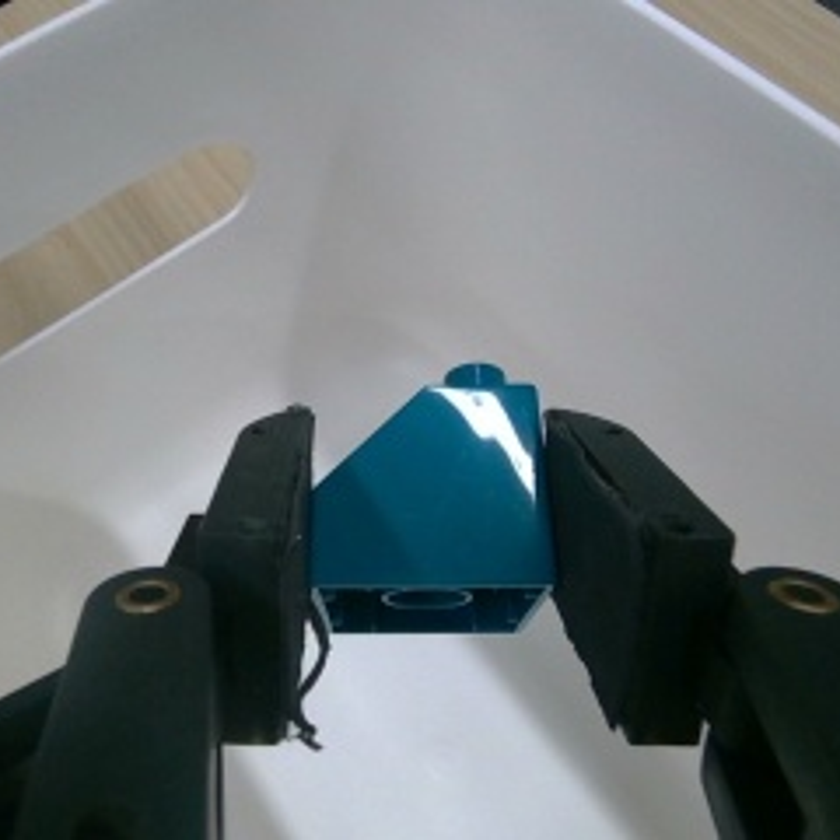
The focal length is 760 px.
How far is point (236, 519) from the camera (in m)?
0.075
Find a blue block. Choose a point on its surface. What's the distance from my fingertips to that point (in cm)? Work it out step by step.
Where the fingertips would meet: at (423, 463), depth ≈ 11.2 cm
Blue block: at (432, 554), depth ≈ 9.7 cm
Forward = object depth - fingertip depth = 9.7 - 11.2 = -1.5 cm
Right of the fingertips ≈ 0.0 cm
Down from the fingertips ≈ 1.1 cm
Distance = sqrt(forward^2 + right^2 + down^2) = sqrt((-1.5)^2 + 0.0^2 + 1.1^2) = 1.9 cm
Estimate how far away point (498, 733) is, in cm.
21.0
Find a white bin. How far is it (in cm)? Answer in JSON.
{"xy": [547, 201], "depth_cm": 16.4}
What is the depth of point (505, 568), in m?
0.096
